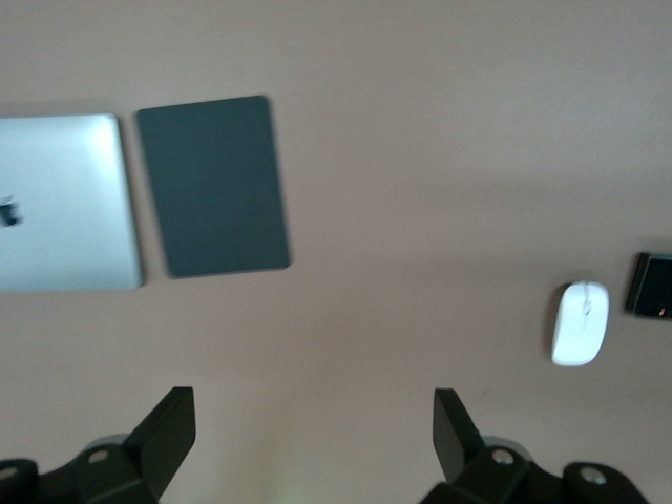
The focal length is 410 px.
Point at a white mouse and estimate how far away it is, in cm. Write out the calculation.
Position in the image: (584, 305)
Edge pixels: (556, 320), (605, 328)
Size in pixels = sqrt((605 - 556)^2 + (328 - 320)^2) = 50 px
Physical size: about 6.1 cm
Depth = focal length * physical size / size in pixels = 410 * 6.1 / 50 = 50.0 cm
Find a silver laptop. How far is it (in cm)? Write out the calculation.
Position in the image: (66, 215)
Edge pixels: (68, 117), (71, 289)
Size in pixels = sqrt((71 - 68)^2 + (289 - 117)^2) = 172 px
Physical size: about 21.2 cm
Depth = focal length * physical size / size in pixels = 410 * 21.2 / 172 = 50.5 cm
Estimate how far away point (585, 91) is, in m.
0.461
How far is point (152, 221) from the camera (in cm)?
50.1
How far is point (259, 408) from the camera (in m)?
0.567
